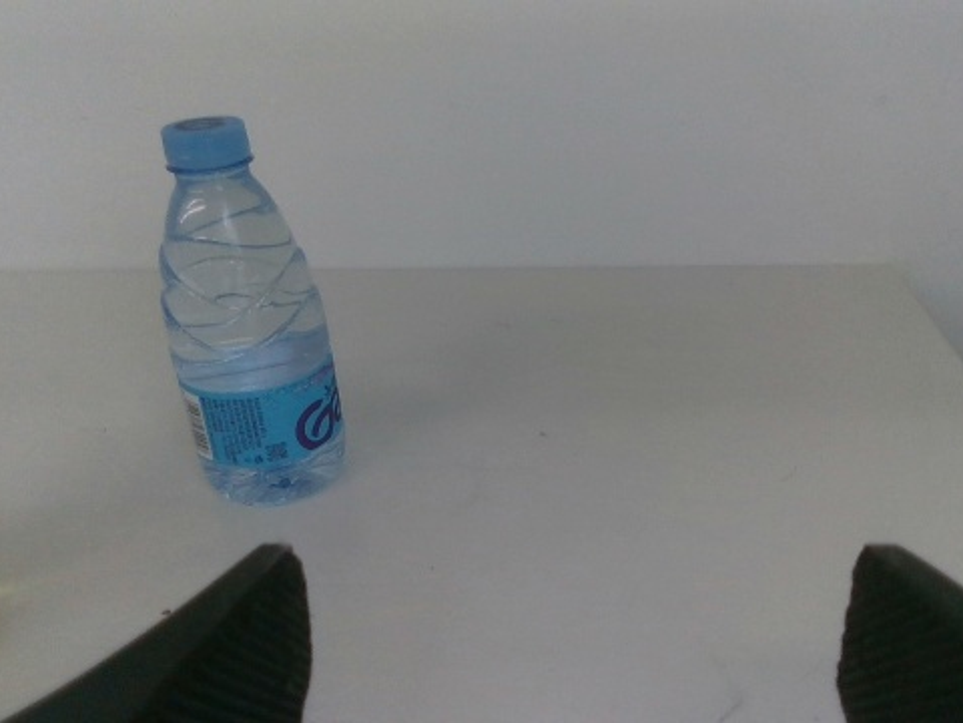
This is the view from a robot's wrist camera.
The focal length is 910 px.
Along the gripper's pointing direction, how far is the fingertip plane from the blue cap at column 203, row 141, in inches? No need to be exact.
10
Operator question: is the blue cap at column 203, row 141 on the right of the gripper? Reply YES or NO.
NO
